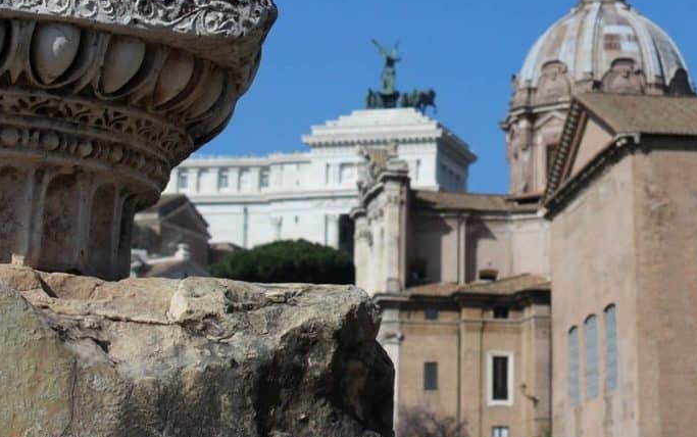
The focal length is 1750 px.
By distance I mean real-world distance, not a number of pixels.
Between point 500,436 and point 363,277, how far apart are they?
932 cm

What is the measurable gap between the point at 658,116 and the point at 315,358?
108 feet

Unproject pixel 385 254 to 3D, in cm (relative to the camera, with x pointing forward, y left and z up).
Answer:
(5283, -111, -109)

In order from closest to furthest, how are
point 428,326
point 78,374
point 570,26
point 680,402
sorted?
point 78,374 → point 680,402 → point 428,326 → point 570,26

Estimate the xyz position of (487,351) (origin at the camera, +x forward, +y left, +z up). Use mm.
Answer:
(50469, -3990, -3828)

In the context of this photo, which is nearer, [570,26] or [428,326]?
[428,326]

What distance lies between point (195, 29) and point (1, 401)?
84 centimetres

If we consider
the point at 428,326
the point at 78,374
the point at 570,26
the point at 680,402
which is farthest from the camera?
the point at 570,26

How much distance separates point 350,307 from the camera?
136 inches

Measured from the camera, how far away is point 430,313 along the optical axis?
5154 cm

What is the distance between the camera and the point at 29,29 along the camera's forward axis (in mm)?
3327

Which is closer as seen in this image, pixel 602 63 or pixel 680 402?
pixel 680 402

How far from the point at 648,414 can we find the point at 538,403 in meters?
15.7

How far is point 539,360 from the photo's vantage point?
49.0 meters

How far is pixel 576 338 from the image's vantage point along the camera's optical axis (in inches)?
1561

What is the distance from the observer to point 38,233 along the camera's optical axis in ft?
11.9

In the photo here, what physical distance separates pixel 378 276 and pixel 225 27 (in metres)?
50.2

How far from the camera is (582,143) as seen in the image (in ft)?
130

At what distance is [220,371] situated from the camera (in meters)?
3.20

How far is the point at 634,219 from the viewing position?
34.1 metres

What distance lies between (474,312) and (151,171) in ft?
155

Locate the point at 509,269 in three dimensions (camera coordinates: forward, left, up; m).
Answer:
(54.25, -4.99, -1.56)

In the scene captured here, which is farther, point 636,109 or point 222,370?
point 636,109
